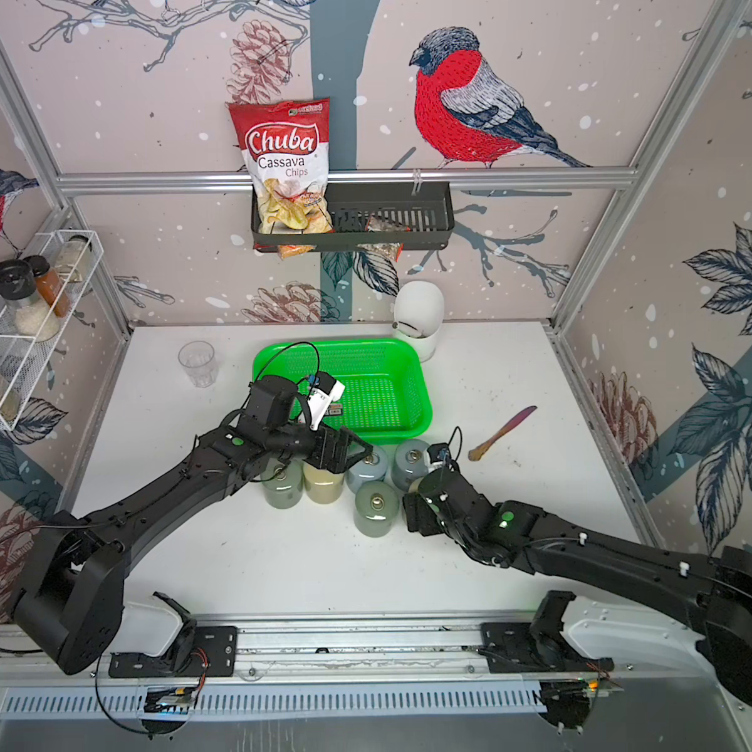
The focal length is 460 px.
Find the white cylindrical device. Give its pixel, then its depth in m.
(420, 306), 1.091 m
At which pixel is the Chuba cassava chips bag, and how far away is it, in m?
(292, 194), 0.873 m
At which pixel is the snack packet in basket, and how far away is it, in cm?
(374, 224), 92.5 cm
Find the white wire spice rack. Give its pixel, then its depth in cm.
(69, 259), 85.4 cm
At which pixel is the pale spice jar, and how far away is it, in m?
(71, 262), 0.851 m
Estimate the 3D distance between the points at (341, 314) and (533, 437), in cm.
56.9
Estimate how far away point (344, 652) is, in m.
0.756
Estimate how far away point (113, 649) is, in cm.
51.5
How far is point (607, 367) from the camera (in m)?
1.074
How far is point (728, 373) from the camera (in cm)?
76.1
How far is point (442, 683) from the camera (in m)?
0.730
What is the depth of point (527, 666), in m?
0.724
